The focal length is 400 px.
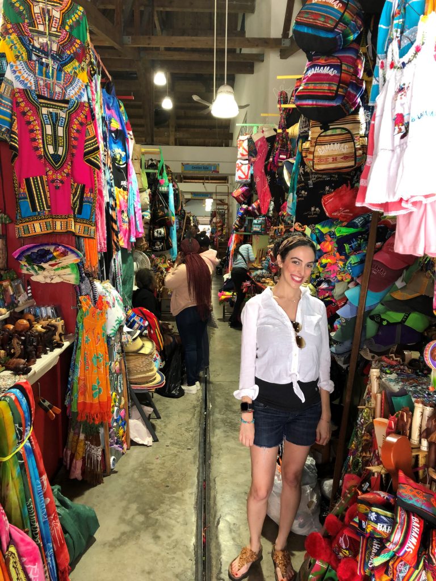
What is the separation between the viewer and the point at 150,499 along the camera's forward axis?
2.73 metres

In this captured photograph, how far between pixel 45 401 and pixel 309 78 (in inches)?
95.7

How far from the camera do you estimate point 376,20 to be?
233 cm

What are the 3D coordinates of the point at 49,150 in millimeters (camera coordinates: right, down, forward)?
(-1050, -873, 2516)

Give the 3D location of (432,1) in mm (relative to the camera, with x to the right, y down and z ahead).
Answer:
(685, -921, 1286)

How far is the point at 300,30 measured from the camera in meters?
2.25

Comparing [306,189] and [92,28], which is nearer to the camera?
[306,189]

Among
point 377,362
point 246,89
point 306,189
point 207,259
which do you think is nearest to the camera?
point 377,362

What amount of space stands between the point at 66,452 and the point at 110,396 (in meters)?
0.57

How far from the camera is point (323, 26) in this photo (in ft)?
7.16

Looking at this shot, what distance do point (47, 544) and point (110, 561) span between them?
2.24 feet

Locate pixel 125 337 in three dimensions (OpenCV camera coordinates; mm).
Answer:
(-748, 380, 3271)

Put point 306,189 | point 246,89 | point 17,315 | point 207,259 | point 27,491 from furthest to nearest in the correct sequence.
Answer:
point 246,89
point 207,259
point 306,189
point 17,315
point 27,491

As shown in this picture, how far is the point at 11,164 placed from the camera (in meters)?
2.59

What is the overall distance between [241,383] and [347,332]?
32.8 inches

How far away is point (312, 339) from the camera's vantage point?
1990mm

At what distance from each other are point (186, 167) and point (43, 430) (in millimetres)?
9548

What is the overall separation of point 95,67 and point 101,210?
104cm

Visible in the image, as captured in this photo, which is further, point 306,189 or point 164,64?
point 164,64

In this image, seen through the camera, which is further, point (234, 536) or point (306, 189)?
point (306, 189)

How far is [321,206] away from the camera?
2857mm

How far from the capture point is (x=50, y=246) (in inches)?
104

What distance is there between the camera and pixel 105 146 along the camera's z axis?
329 centimetres
